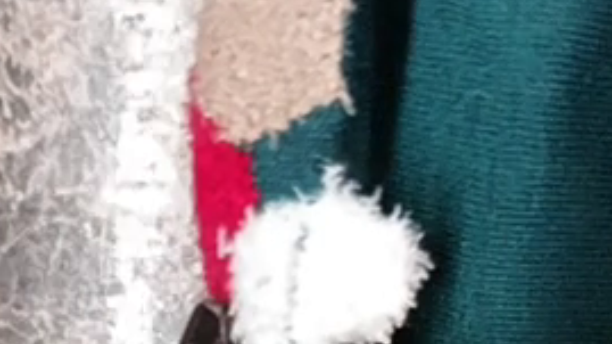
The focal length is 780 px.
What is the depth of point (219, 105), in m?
0.08
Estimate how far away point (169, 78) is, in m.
0.10
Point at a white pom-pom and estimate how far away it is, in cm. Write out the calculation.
Location: (331, 269)
Edges: (233, 324), (415, 226)
Apparent size = sqrt((415 - 233)**2 + (324 - 226)**2) = 207 px
Real size ~ 2.0 cm
Distance = focal length * real size / apparent size = 780 * 2.0 / 207 = 7.5 cm
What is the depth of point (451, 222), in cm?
8.1
